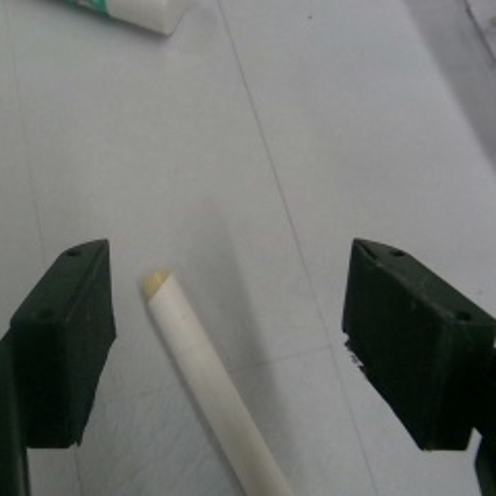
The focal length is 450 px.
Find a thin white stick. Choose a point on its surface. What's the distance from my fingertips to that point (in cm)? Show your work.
Where the fingertips would meet: at (224, 273), depth ≈ 11.2 cm
Thin white stick: at (207, 389), depth ≈ 15.1 cm
Ahead = object depth − fingertip depth = 15.1 − 11.2 = 3.9 cm
Right of the fingertips ≈ -0.3 cm
Down from the fingertips ≈ 4.1 cm
Straight-line distance = √(ahead² + right² + down²) = √(3.9² + (-0.3)² + 4.1²) = 5.7 cm
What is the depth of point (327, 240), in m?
0.168
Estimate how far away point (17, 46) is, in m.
0.189
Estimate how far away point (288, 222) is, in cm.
17.0
